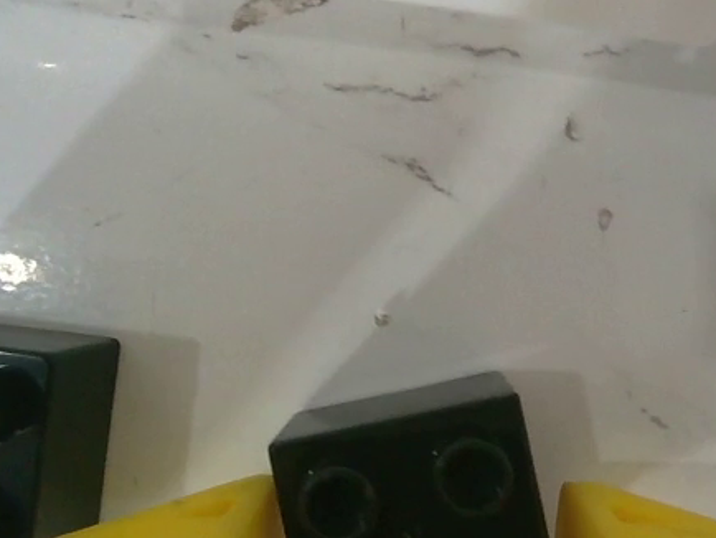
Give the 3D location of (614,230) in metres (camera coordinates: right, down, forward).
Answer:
(0.039, -0.006, 0.095)

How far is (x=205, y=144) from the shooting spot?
10.1cm

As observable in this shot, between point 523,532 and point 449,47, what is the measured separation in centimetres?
7.0

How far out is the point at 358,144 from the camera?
99mm

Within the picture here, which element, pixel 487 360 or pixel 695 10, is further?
pixel 487 360

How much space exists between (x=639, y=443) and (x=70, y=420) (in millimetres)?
81

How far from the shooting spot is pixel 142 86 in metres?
0.102

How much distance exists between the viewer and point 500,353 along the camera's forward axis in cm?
9.7

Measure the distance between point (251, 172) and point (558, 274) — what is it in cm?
4.9

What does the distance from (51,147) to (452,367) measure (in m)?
0.070

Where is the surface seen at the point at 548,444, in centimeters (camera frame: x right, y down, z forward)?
(2.9, 2.7, 9.6)

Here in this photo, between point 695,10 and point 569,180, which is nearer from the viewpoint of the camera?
point 695,10

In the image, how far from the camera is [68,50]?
0.103 meters

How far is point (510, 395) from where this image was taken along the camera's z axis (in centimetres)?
8.4

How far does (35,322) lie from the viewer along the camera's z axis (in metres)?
0.103

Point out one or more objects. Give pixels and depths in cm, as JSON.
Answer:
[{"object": "black lego", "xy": [413, 523], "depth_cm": 7.9}]

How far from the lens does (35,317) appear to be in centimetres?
10.3
